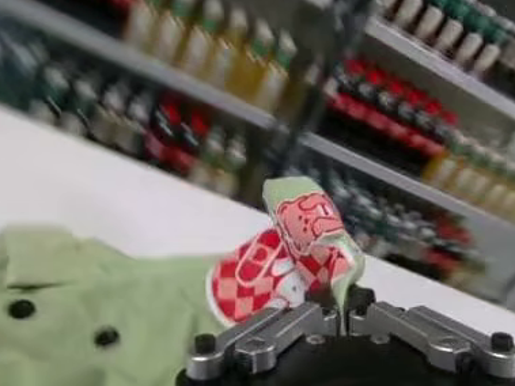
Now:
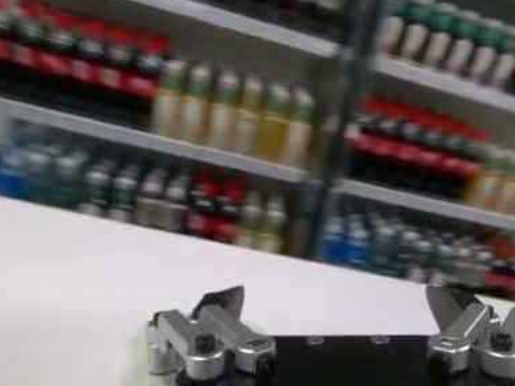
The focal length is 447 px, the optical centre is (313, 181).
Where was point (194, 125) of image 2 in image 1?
[170, 47]
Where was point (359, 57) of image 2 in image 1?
[352, 14]
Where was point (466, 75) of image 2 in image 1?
[451, 57]
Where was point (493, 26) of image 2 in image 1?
[488, 14]
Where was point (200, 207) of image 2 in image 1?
[161, 132]
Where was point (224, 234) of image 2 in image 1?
[181, 164]
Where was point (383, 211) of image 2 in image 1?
[342, 171]
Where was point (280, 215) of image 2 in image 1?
[241, 156]
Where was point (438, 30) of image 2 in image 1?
[435, 5]
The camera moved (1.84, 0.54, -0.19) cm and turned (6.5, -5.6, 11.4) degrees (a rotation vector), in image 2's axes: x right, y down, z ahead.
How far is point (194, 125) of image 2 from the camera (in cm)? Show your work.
Match in image 1: (170, 47)
Lens distortion: small
With the camera's turn undone = (170, 47) rotated by (-6.5, 5.6, -11.4) degrees = (202, 128)
Disparity in x = 202 - 194 = 8 px, too small to triangulate
Estimated depth: about 121.7 cm
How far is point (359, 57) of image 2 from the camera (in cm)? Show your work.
Match in image 1: (352, 14)
Lens distortion: small
With the camera's turn undone = (352, 14) rotated by (-6.5, 5.6, -11.4) degrees = (366, 60)
Disparity in x = 366 - 359 = 7 px, too small to triangulate
Estimated depth: about 113.3 cm
